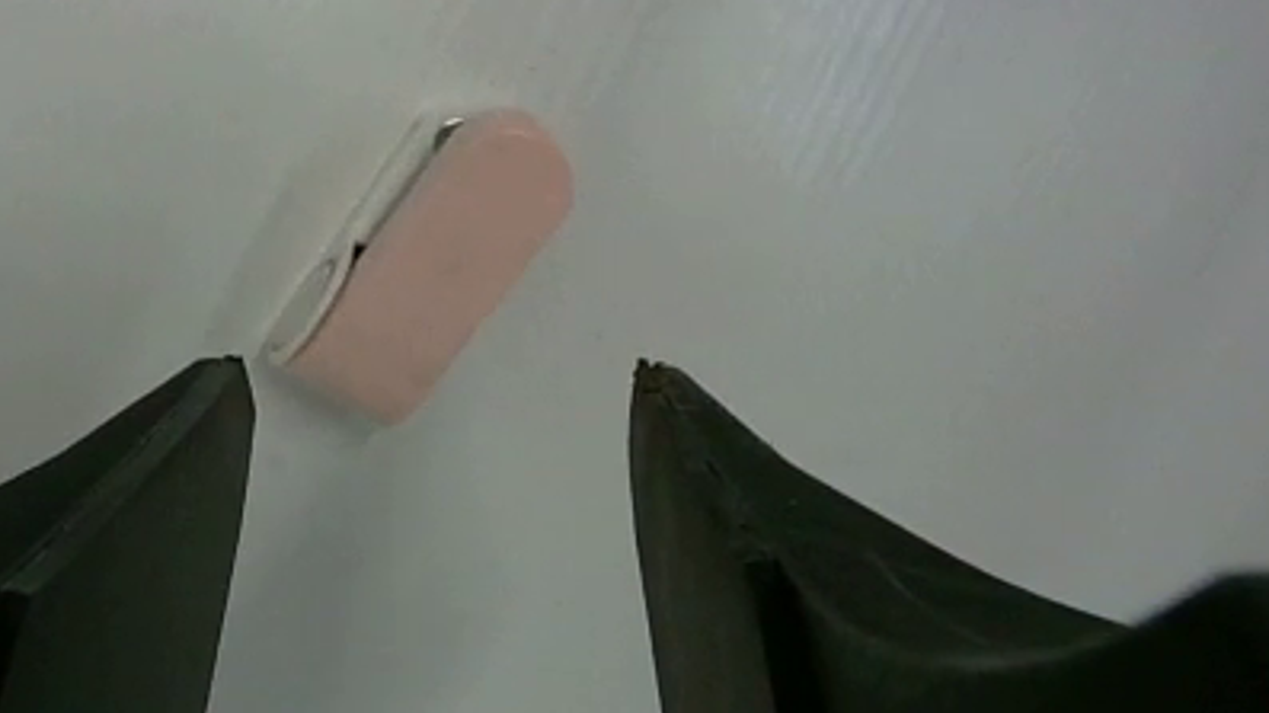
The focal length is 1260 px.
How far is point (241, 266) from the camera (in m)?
0.243
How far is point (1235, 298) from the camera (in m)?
0.291
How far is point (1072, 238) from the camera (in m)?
0.280
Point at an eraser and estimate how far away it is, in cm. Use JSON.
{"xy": [426, 260], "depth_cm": 24.9}
